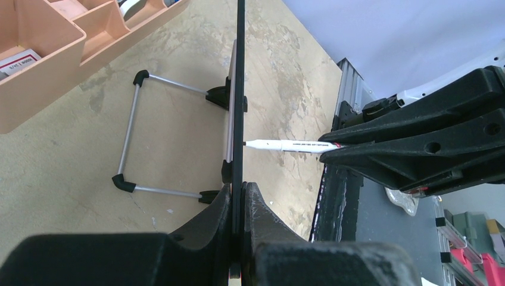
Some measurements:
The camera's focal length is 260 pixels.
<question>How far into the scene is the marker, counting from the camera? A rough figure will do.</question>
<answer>About 8 inches.</answer>
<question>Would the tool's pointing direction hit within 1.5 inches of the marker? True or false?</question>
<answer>false</answer>
